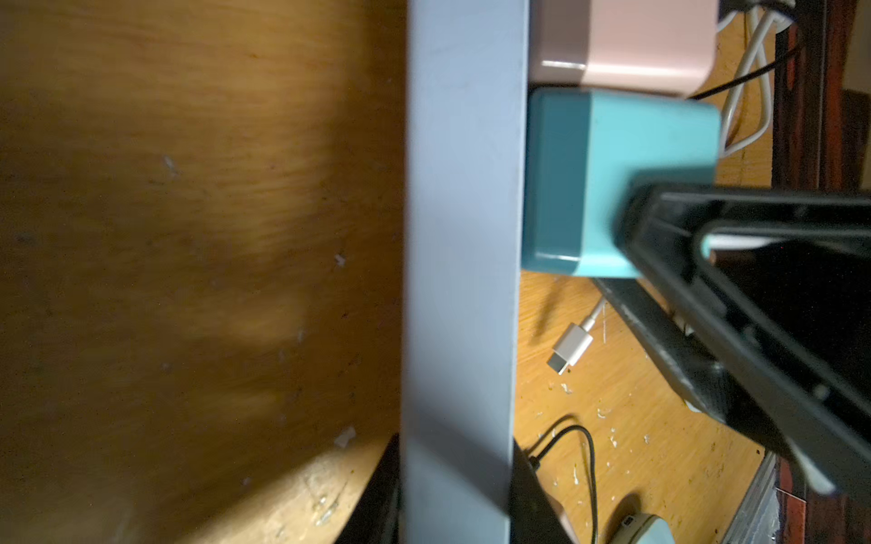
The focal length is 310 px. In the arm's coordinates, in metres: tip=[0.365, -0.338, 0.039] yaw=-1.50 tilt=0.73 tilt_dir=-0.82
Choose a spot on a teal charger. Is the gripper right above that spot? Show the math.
Teal charger: pixel (606, 140)
Where the gripper would land: (406, 413)
Error right in the image ≈ 0.015 m
Error up in the image ≈ 0.079 m
Image right, in the arm's axes = (cos(yaw), sin(yaw)) = (cos(-1.50), sin(-1.50)) = (0.071, -0.997)
Image up, in the arm's axes = (-sin(yaw), cos(yaw)) = (0.997, 0.071)
Move = error right · image right + error up · image up = 0.015 · (0.071, -0.997) + 0.079 · (0.997, 0.071) = (0.080, -0.009) m
Goal = tip + move = (0.365, -0.338) + (0.080, -0.009) = (0.445, -0.347) m
Length of the move = √(0.080² + (-0.009)²) = 0.081 m
Lined up (within 0.02 m)? 0.081 ≥ 0.02, so no
